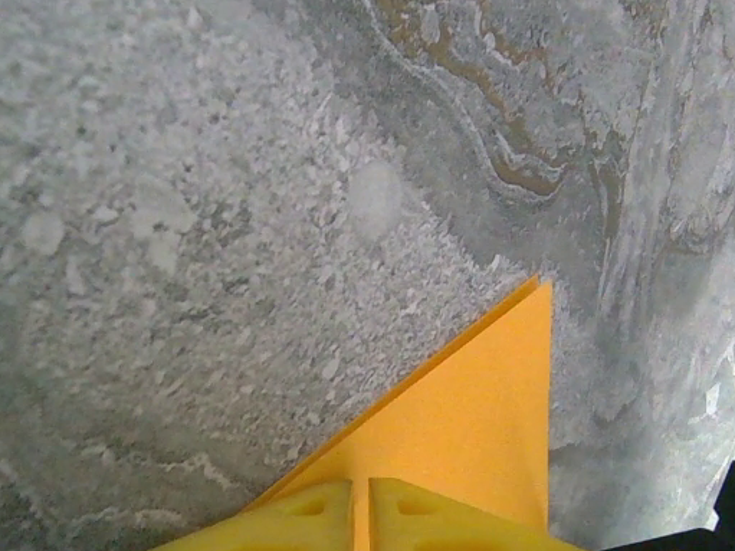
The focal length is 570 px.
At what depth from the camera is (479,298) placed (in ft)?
0.379

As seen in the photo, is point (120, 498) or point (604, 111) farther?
point (604, 111)

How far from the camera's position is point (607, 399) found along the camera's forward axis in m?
0.184

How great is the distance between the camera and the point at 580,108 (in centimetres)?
13.3

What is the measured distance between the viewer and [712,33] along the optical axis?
0.193 meters

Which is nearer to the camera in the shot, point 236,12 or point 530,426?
point 236,12

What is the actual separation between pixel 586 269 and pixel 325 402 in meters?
0.094

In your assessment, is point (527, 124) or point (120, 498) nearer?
point (120, 498)

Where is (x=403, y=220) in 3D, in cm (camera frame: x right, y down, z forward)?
(0.6, -0.9, 9.3)

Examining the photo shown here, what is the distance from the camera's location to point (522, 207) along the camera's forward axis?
0.398 ft

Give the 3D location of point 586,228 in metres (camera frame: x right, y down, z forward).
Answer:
(0.056, -0.012, 0.147)

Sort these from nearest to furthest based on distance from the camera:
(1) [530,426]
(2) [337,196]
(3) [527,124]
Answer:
1. (2) [337,196]
2. (3) [527,124]
3. (1) [530,426]

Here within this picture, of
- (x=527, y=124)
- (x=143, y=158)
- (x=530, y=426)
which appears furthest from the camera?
(x=530, y=426)

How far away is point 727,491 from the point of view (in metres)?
0.187

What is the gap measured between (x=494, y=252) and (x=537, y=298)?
2.5 centimetres

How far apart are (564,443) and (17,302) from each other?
0.152 m

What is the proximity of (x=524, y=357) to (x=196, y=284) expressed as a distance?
0.294 feet

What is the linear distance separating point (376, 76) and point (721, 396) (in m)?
0.337

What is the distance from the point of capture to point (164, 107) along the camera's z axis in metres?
0.061

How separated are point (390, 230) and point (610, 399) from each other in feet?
0.431

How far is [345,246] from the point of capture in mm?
85

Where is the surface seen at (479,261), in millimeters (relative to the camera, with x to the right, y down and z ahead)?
(22, -3, 113)

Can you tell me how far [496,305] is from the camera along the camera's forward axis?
0.121 metres
